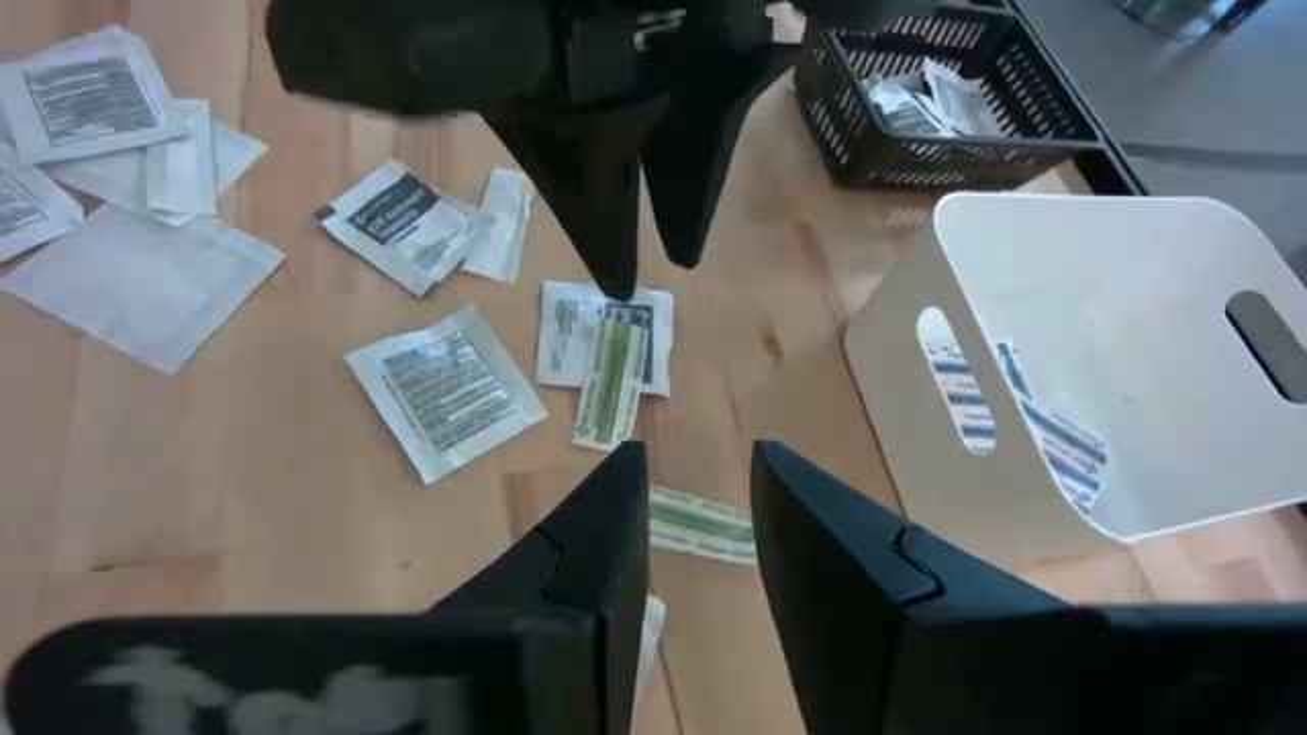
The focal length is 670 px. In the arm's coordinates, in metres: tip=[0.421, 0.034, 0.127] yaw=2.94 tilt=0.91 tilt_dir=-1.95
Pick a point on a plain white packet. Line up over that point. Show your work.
Plain white packet: at (143, 278)
Going straight down, the gripper lands at: (593, 620)
Offset right in the image ≈ -0.170 m
Offset up in the image ≈ 0.107 m
Image right, in the arm's axes = (cos(yaw), sin(yaw)) = (cos(2.94), sin(2.94)) = (-0.980, 0.200)
Image up, in the arm's axes = (-sin(yaw), cos(yaw)) = (-0.200, -0.980)
Move = offset right × image right + offset up × image up = -0.170 × (-0.980, 0.200) + 0.107 × (-0.200, -0.980) = (0.145, -0.139) m
Target = tip + move = (0.421, 0.034) + (0.145, -0.139) = (0.566, -0.105) m
Distance to move = √(0.145² + (-0.139)²) = 0.201 m
Lined up to begin with (within 0.02 m)? 0.201 ≥ 0.02, so no
